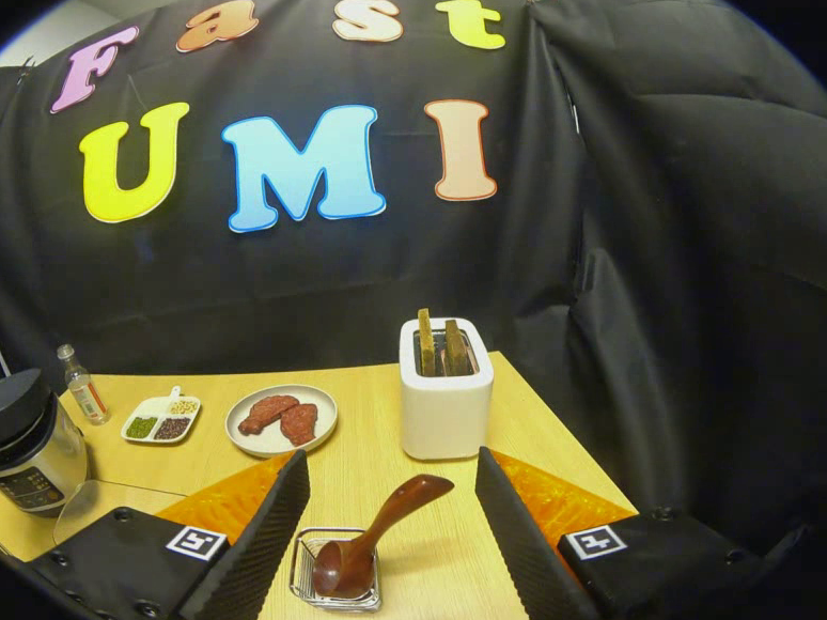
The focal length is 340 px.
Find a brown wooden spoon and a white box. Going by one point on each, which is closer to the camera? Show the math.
Brown wooden spoon: pixel (384, 526), depth ≈ 22.3 cm
White box: pixel (445, 402), depth ≈ 42.0 cm
Depths: 22.3 < 42.0
Closer: brown wooden spoon
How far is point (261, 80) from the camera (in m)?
0.599
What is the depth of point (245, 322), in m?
0.765
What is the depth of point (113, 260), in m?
0.635
